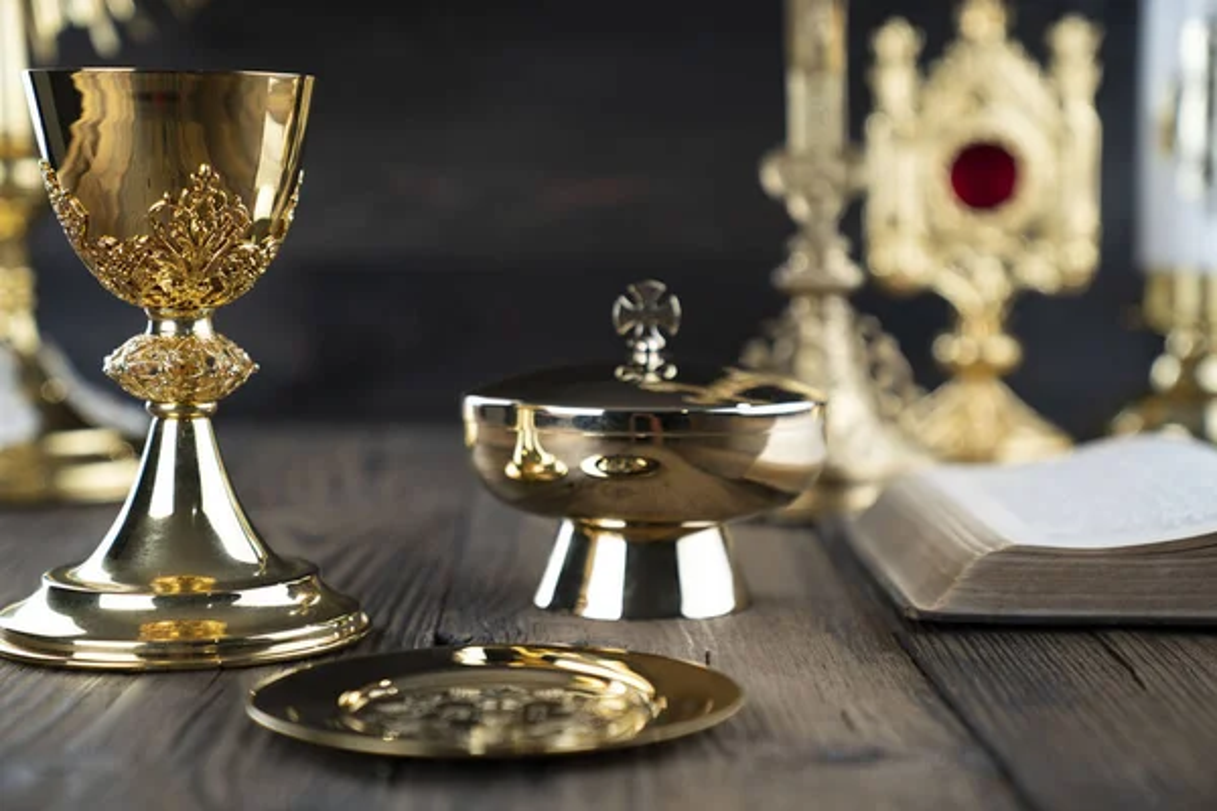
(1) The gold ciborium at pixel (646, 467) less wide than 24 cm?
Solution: Yes.
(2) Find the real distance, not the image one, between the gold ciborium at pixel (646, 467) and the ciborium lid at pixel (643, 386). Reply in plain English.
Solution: I get 3.8 cm.
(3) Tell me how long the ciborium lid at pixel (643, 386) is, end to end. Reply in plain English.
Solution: Around 13.3 cm, longest side.
